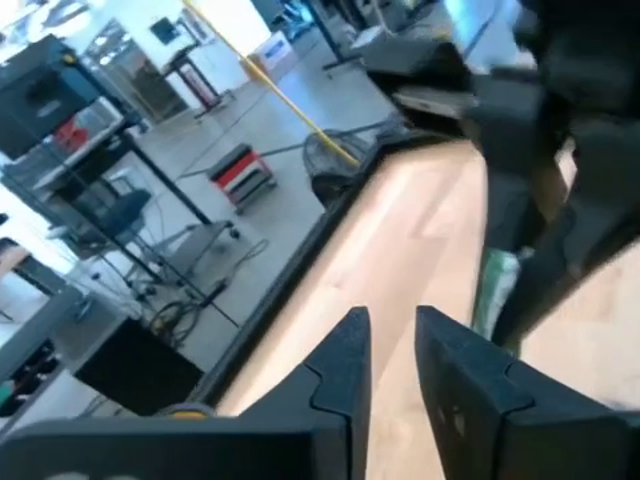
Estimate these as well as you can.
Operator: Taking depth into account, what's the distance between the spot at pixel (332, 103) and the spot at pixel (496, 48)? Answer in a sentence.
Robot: The distance separating the spot at pixel (332, 103) and the spot at pixel (496, 48) is roughly 1.58 m.
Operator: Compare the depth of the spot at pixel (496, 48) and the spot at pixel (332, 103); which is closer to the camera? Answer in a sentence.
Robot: Comparing how far the spot at pixel (496, 48) and the spot at pixel (332, 103) are from the camera, the nearer is the spot at pixel (496, 48).
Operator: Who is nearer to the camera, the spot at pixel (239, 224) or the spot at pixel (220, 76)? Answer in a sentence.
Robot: Between the spot at pixel (220, 76) and the spot at pixel (239, 224), the nearer to the camera turns out to be the spot at pixel (239, 224).
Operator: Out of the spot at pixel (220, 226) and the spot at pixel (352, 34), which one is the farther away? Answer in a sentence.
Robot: Out of the spot at pixel (220, 226) and the spot at pixel (352, 34), the one further from the camera is the spot at pixel (352, 34).
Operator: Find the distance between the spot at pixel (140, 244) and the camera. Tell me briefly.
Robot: The spot at pixel (140, 244) sits 3.18 m from the camera.
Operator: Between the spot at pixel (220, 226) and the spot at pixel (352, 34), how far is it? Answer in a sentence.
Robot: Measured point to point, the spot at pixel (352, 34) and the spot at pixel (220, 226) are 3.05 m apart.
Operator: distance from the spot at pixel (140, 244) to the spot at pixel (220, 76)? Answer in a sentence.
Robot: The distance separating the spot at pixel (140, 244) and the spot at pixel (220, 76) is roughly 3.73 m.
